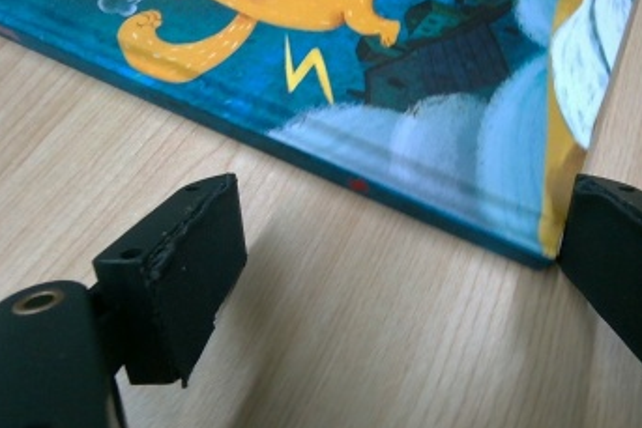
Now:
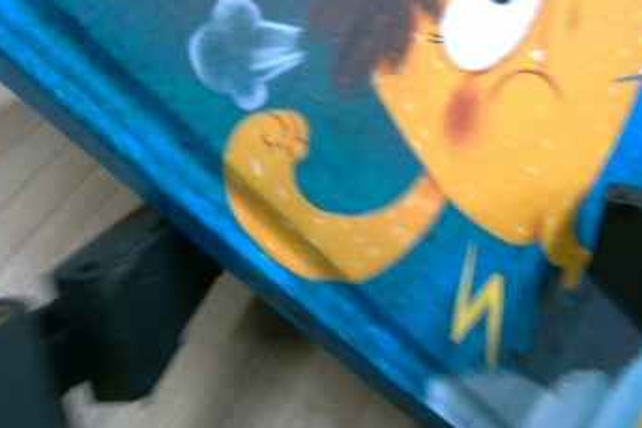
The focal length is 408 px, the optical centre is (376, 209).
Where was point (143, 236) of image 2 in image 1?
on the gripper
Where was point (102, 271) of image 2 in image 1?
on the gripper
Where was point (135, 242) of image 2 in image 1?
on the gripper
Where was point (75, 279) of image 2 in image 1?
on the gripper
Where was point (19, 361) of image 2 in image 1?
on the gripper
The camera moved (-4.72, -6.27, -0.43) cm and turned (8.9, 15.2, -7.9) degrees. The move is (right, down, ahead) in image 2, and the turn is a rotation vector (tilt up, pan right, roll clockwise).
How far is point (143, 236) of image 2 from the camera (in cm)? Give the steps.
Same point in image 1: it moves with the camera, so can't triangulate
Depth by eye ≈ 6.7 cm
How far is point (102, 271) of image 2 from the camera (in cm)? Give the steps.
Same point in image 1: it moves with the camera, so can't triangulate
Depth by eye ≈ 5.8 cm
